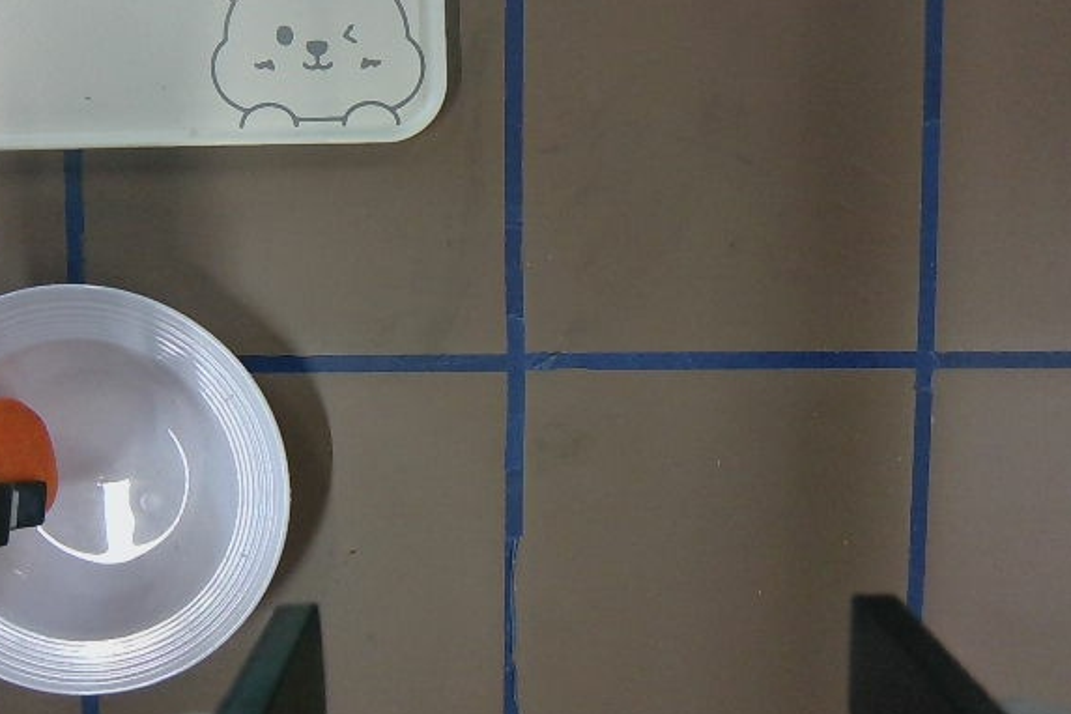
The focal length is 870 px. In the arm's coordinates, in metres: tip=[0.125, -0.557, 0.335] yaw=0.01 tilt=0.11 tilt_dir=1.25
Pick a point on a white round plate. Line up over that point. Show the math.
White round plate: at (148, 563)
Going straight down, the gripper lands at: (519, 403)
Offset right in the picture: about -0.211 m
Offset up in the picture: about -0.084 m
Picture right, in the arm's axes = (cos(yaw), sin(yaw)) = (cos(0.01), sin(0.01)) = (1.000, 0.010)
Picture up, in the arm's axes = (-sin(yaw), cos(yaw)) = (-0.010, 1.000)
Move = offset right * picture right + offset up * picture up = -0.211 * (1.000, 0.010) + (-0.084) * (-0.010, 1.000) = (-0.210, -0.086) m
Goal = tip + move = (0.125, -0.557) + (-0.210, -0.086) = (-0.085, -0.643) m
Distance to move = sqrt((-0.210)^2 + (-0.086)^2) = 0.227 m
Lined up already (within 0.02 m)? 0.227 >= 0.02, so no
